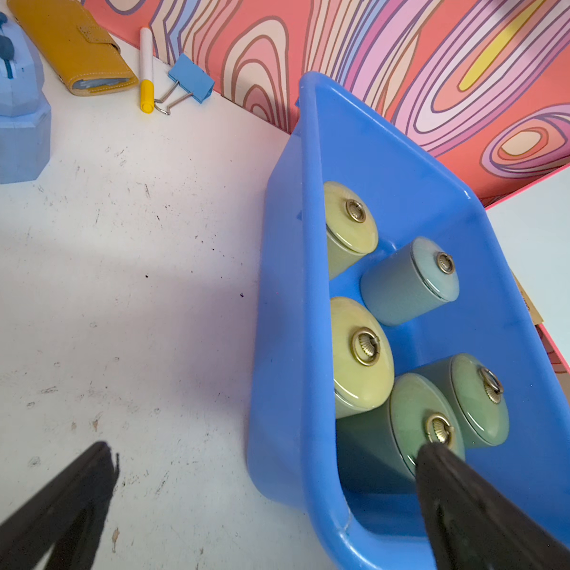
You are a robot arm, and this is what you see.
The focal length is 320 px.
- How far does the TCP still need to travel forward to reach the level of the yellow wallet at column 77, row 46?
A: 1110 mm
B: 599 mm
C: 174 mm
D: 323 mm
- D
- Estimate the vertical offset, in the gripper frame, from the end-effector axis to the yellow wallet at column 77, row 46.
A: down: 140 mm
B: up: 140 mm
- B
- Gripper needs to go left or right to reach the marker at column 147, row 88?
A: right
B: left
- B
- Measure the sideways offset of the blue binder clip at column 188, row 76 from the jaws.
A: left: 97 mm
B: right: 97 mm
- A
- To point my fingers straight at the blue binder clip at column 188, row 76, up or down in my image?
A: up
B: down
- A
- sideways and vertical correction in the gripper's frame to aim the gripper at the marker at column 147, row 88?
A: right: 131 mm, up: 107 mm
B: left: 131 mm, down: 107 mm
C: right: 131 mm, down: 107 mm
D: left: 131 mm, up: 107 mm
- D
